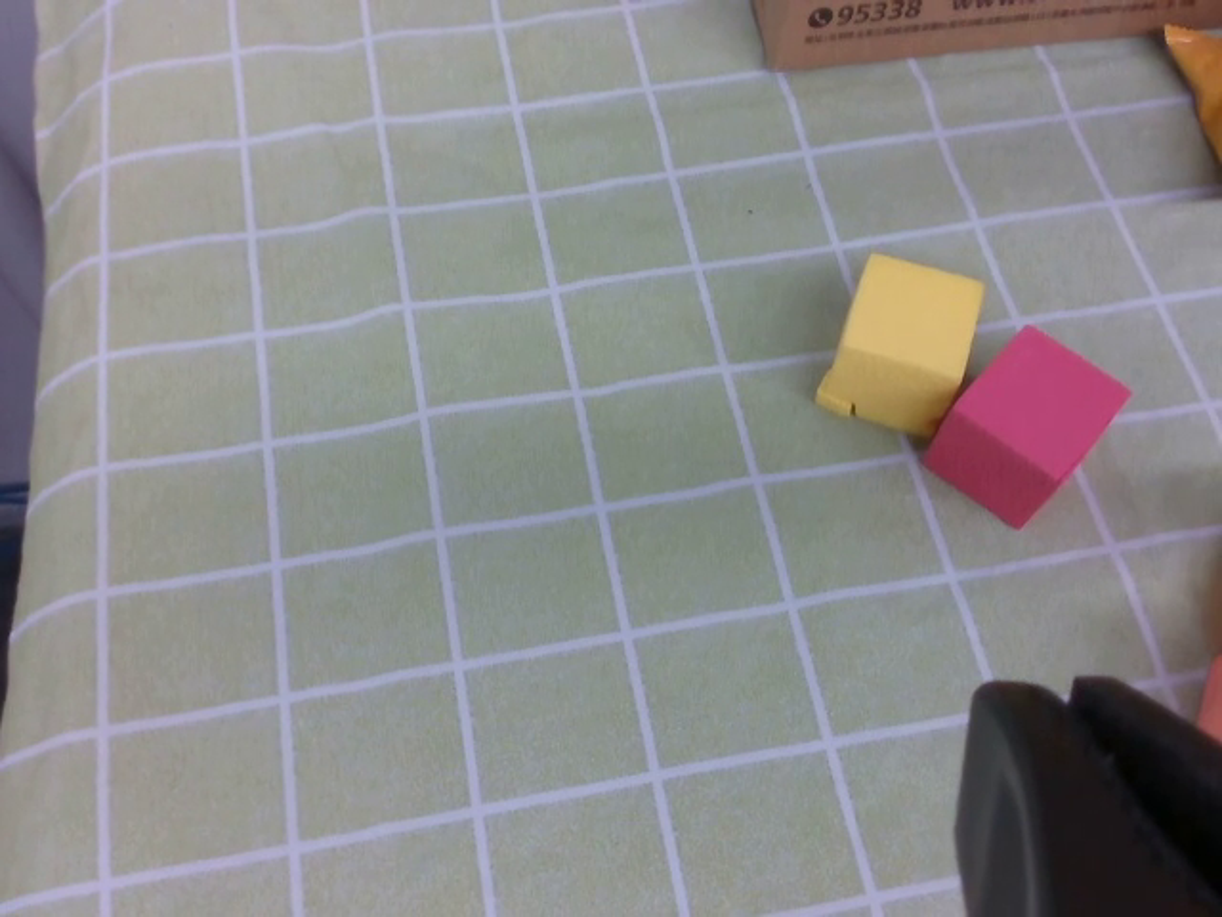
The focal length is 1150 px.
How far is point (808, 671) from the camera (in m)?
0.33
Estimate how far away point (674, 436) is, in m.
0.36
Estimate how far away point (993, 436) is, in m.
0.32
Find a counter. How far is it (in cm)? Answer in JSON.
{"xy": [380, 478], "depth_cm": 35.7}
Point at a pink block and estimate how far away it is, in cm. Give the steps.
Location: (1024, 421)
Edges: (971, 495), (1076, 355)
Span in pixels = sqrt((1076 - 971)^2 + (495 - 355)^2) = 175 px
Physical span ≈ 5.0 cm
Distance = focal length * physical span / span in pixels = 1150 * 5.0 / 175 = 32.9 cm
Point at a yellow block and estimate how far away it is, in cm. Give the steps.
Location: (902, 348)
Edges: (880, 423), (922, 266)
Span in pixels = sqrt((922 - 880)^2 + (423 - 266)^2) = 163 px
Physical span ≈ 4.9 cm
Distance = focal length * physical span / span in pixels = 1150 * 4.9 / 163 = 34.6 cm
